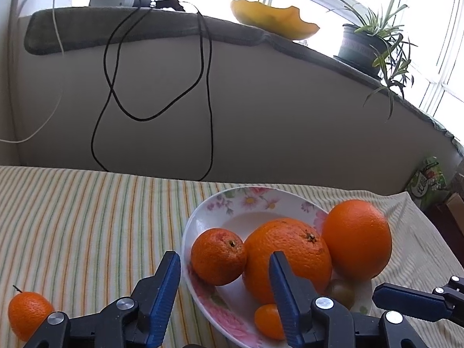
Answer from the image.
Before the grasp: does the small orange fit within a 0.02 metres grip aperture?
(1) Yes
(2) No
2
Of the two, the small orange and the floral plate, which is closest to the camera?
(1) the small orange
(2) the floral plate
1
